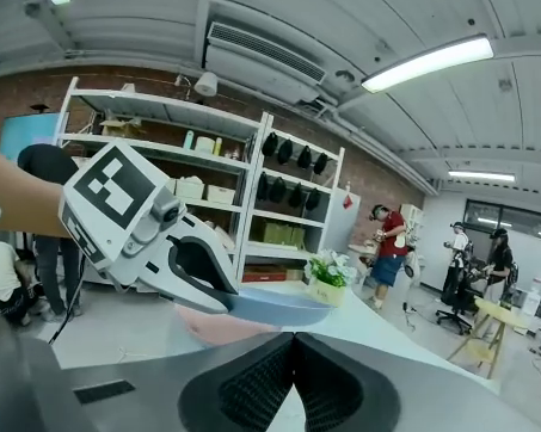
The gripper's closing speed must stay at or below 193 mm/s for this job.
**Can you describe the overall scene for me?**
This is a wide-angle view of an indoor workspace with white metal shelves against a brick wall and several people standing around. In front, a gripper with a black and white square marker is over a white table, next to some dishes and a potted plant.

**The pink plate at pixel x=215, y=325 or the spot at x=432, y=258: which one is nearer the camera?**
pink plate at pixel x=215, y=325

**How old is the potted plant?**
The photo can't show how old the plant is.

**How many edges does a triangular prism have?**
Nine edges.

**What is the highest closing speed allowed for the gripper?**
The highest closing speed allowed is 193 mm/s.

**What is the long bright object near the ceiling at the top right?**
It is a long ceiling light that is switched on.

